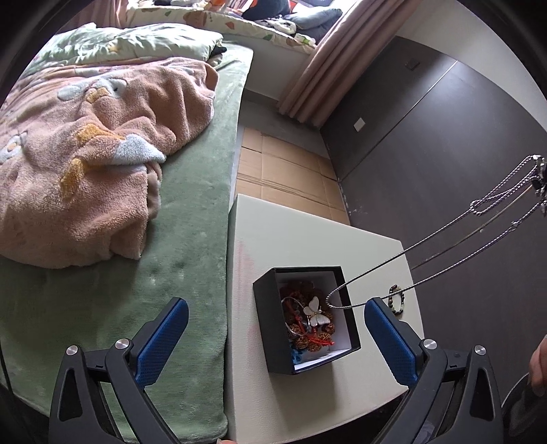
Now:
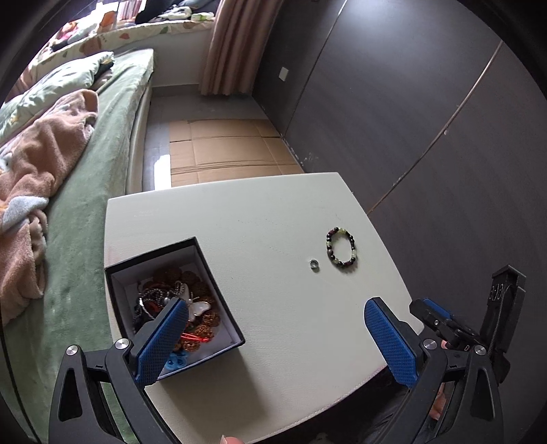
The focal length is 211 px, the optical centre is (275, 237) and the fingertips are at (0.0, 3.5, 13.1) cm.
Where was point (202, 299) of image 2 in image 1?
[326, 313]
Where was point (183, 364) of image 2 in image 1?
[299, 360]
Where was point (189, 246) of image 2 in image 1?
[330, 271]
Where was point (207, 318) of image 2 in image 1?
[329, 328]
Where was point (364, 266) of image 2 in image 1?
[405, 318]
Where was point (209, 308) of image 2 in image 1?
[329, 321]
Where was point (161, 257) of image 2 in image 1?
[311, 272]
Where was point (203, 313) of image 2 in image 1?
[326, 324]
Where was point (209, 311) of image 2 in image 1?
[329, 323]
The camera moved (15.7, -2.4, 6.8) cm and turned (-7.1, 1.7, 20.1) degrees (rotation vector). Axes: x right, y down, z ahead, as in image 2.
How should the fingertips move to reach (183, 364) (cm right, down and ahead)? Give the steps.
Match in image 1: (299, 360)
Lens distortion: too large to triangulate
Estimated depth ≈ 16.7 cm
Right of the camera ≈ -9.2 cm
Down from the camera ≈ 12.6 cm
From the fingertips = (right, down, depth) - fingertips = (-9.2, 12.6, 16.7) - (0.0, 3.5, 13.1) = (-9.2, 9.1, 3.6) cm
Between the fingers? no
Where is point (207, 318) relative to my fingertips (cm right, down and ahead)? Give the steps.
Match in image 1: (329, 328)
Lens distortion: too large to triangulate
Estimated depth ≈ 18.8 cm
Right of the camera ≈ -6.6 cm
Down from the camera ≈ 7.9 cm
From the fingertips = (right, down, depth) - fingertips = (-6.6, 7.9, 18.8) - (0.0, 3.5, 13.1) = (-6.6, 4.4, 5.7) cm
Between the fingers? no
